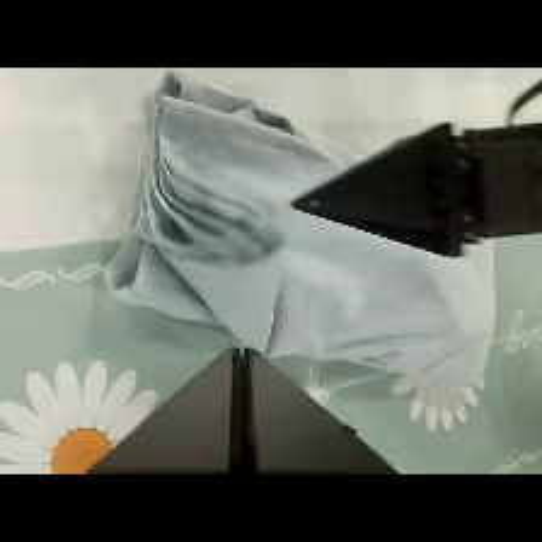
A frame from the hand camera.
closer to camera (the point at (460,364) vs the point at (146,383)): The point at (146,383)
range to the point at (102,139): 0.388 m
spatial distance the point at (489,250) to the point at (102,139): 0.372 m
